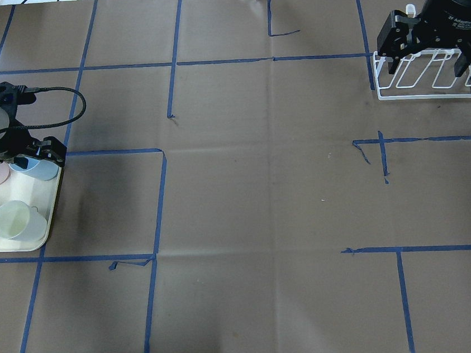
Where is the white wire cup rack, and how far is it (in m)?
(427, 75), 0.935 m
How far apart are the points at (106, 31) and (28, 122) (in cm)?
30.8
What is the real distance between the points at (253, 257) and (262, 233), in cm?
5.2
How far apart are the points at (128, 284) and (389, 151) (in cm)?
61.4
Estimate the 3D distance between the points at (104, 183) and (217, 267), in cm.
32.1
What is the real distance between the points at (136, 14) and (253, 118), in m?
0.480
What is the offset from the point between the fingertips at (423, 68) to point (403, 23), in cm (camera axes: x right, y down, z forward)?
-6.0, -3.6, -8.8
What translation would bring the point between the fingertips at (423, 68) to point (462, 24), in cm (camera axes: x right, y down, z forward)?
-1.6, -1.8, -14.0
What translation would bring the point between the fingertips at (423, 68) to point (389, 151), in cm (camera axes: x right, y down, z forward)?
5.0, 11.8, 30.4
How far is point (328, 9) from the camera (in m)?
1.040
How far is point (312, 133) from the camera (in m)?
0.893
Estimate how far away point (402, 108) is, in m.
0.905
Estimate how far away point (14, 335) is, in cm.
74.6
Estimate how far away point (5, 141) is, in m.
0.657
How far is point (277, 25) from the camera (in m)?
1.033
